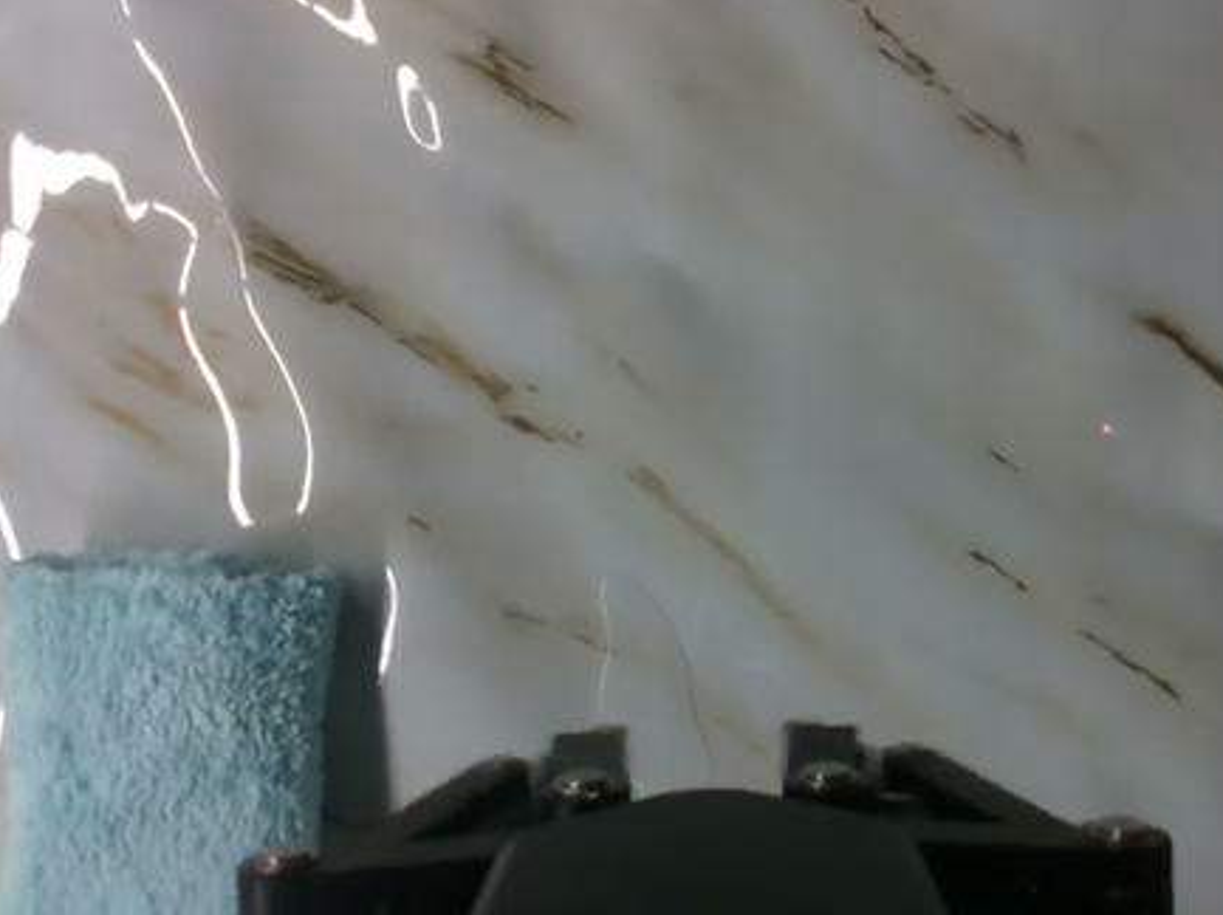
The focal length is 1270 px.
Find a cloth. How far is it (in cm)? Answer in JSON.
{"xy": [153, 730], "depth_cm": 38.0}
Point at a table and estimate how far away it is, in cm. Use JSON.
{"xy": [950, 323], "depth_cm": 42.0}
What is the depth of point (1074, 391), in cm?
41.9
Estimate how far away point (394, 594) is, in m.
0.42
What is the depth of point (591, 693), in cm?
41.8
